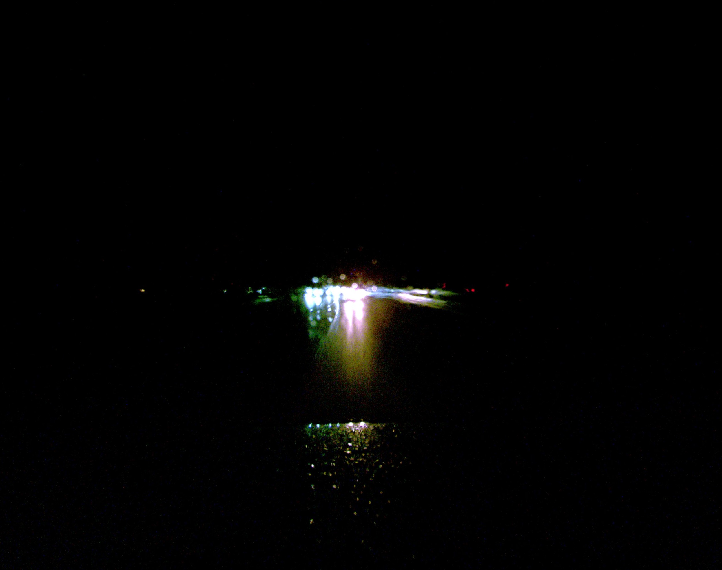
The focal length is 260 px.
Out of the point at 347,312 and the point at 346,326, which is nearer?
the point at 346,326

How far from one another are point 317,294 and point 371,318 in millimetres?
35817

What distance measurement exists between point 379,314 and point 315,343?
278 inches

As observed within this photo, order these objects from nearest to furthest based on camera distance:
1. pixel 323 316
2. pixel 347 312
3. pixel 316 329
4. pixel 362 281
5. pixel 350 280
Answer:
pixel 316 329 < pixel 323 316 < pixel 347 312 < pixel 362 281 < pixel 350 280

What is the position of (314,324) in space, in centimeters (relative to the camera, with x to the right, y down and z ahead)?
(-218, 183, 1228)

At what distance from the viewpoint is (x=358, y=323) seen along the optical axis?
11.7 metres

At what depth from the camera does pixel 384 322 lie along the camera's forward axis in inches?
458

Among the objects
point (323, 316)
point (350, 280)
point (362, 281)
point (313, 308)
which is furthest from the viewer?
point (350, 280)

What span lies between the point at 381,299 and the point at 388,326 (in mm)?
17736

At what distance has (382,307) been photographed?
60.8 ft

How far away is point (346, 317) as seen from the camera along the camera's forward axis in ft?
47.4

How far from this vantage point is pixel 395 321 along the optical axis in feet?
38.5

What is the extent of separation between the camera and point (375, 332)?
949 centimetres

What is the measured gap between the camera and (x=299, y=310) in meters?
20.2

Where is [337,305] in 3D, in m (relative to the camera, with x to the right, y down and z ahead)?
(-2.01, 1.82, 23.13)

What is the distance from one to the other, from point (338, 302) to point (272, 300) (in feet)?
37.1

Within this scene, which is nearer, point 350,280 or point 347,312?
point 347,312

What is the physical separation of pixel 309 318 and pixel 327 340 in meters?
6.69

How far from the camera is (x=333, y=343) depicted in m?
7.84

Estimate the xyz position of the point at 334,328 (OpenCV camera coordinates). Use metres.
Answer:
(-1.07, 1.78, 10.72)

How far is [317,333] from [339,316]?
15.8ft

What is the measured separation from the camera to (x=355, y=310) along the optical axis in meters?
17.7
